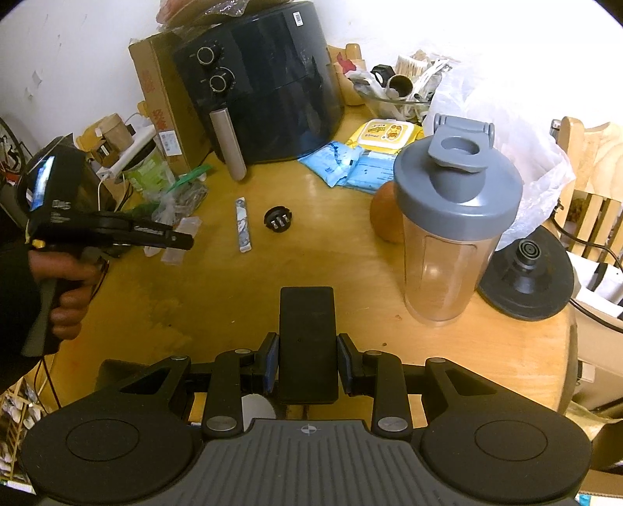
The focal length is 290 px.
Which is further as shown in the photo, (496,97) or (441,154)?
(496,97)

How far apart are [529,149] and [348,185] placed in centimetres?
27.0

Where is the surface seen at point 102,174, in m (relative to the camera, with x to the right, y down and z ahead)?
(-0.413, -0.193, 0.458)

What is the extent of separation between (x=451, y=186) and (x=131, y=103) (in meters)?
1.248

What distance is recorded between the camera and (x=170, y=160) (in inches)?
21.09

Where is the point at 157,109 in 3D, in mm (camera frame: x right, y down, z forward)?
(-288, -305, 439)

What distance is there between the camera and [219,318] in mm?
351

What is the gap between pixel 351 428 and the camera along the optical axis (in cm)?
5.7

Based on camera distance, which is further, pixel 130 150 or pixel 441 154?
pixel 130 150

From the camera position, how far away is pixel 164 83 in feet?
1.309

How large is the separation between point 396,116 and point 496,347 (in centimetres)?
38.4

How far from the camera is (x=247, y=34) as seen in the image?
0.316 metres

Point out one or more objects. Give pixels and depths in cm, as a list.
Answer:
- black flat block (308, 343): 13.3 cm
- black air fryer (265, 86): 38.9 cm
- shaker bottle (452, 234): 15.7 cm
- cardboard box (164, 97): 41.8 cm

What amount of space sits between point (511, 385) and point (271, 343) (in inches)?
9.84

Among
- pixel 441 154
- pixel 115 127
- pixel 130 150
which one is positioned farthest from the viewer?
pixel 130 150

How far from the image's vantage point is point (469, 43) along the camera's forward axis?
1.286 feet

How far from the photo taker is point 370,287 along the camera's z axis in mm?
327

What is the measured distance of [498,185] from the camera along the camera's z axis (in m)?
0.139
